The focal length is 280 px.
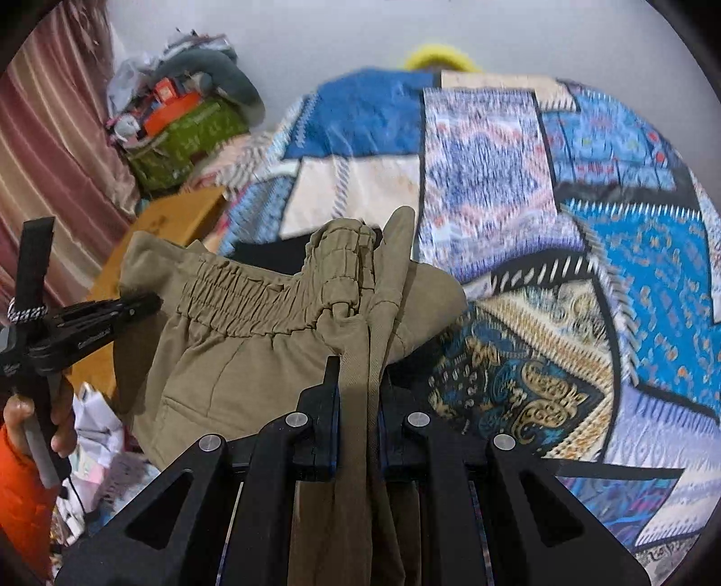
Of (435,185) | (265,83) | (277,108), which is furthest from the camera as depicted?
(277,108)

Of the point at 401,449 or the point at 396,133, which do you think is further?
the point at 396,133

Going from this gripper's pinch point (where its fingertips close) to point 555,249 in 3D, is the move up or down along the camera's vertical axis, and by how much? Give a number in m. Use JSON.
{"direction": "up", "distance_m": 0.074}

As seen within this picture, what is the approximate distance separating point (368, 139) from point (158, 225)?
446 mm

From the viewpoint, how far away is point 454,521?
0.04 metres

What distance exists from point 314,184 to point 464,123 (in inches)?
8.50

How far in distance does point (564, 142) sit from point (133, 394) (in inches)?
21.54

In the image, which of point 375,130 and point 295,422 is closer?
point 295,422

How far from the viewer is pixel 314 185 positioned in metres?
0.32

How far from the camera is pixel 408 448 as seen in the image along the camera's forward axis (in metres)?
0.07

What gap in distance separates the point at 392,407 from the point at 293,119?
467 millimetres

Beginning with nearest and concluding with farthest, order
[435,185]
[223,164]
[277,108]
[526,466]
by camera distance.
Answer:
[526,466], [435,185], [223,164], [277,108]

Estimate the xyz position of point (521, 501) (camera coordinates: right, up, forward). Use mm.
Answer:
(39, -47, 43)

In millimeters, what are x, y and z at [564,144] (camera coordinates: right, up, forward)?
(271, 198, 236)

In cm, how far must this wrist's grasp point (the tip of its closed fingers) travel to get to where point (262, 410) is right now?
6.5

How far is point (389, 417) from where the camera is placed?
0.262 ft

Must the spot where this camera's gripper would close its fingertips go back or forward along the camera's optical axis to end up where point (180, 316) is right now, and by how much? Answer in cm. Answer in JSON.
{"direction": "forward", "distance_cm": 6.3}

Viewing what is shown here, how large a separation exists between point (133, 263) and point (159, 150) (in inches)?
49.62

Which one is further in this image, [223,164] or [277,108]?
[277,108]

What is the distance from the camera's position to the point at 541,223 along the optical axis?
0.19 m

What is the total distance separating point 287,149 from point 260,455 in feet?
1.30

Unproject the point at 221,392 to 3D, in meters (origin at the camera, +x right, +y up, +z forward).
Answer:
(-0.086, -0.061, 0.161)

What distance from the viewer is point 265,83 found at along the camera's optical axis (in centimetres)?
101.8

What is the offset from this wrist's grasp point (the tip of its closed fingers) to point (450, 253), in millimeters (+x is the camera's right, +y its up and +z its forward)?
(90, 79, 117)

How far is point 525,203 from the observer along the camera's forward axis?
228mm

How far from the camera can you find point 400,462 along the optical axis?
0.06 meters

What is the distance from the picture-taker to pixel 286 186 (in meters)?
0.33
